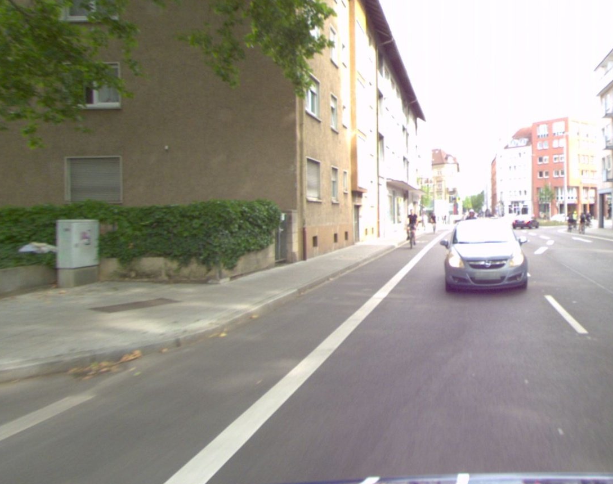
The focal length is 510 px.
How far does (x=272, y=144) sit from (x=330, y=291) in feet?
21.8

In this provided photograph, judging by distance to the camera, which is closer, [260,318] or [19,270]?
[260,318]

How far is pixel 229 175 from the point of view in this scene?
17.6m

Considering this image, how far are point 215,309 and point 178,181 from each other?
8936 millimetres

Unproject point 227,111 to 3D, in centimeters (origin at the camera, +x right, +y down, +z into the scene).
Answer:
(-224, -412, 1751)

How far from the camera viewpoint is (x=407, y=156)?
152 feet

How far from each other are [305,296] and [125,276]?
387 centimetres

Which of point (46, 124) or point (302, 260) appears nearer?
point (46, 124)

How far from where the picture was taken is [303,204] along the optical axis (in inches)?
682

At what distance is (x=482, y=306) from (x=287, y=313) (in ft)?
11.7

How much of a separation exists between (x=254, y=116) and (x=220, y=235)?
20.4 feet

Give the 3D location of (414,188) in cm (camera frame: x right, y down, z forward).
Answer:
(993, -486, 4647)

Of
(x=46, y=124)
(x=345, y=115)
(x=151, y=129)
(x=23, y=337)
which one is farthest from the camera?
(x=345, y=115)

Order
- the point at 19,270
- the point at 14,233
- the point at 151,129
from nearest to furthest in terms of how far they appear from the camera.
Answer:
the point at 19,270 < the point at 14,233 < the point at 151,129

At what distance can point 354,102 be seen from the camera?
24.2 metres

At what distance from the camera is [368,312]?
940 centimetres

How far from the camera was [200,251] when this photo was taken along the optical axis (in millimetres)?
12169

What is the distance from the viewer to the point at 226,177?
1762 centimetres

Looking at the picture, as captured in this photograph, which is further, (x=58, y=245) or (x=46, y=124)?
(x=46, y=124)

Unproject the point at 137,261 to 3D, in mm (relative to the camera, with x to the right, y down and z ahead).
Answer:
(-3330, 390, 12619)

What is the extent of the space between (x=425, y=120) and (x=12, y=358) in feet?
185

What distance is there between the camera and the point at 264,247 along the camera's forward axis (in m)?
14.2

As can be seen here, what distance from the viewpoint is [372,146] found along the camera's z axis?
30301 millimetres
